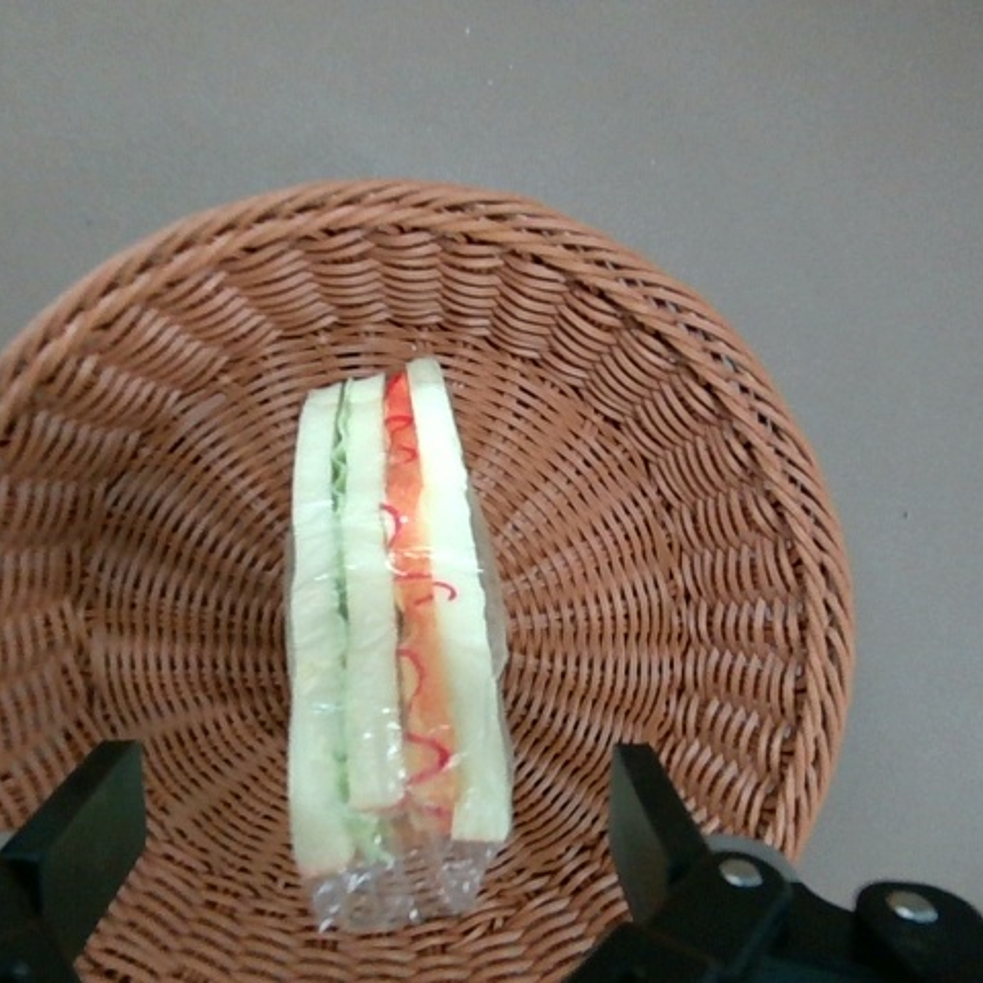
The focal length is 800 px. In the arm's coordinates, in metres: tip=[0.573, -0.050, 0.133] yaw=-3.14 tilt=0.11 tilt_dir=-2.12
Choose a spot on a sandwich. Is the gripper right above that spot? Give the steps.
Sandwich: pixel (394, 637)
Where the gripper would land: (383, 735)
Gap right in the image ≈ 0.003 m
Gap up in the image ≈ 0.019 m
Image right, in the arm's axes = (cos(yaw), sin(yaw)) = (cos(-3.14), sin(-3.14)) = (-1.000, -0.002)
Image up, in the arm's axes = (-sin(yaw), cos(yaw)) = (0.002, -1.000)
Move = gap right * image right + gap up * image up = 0.003 * (-1.000, -0.002) + 0.019 * (0.002, -1.000) = (-0.003, -0.019) m
Target = tip + move = (0.573, -0.050) + (-0.003, -0.019) = (0.570, -0.069) m
Length of the move = sqrt((-0.003)^2 + (-0.019)^2) = 0.019 m
Lined up (within 0.02 m)? 0.019 < 0.02, so yes
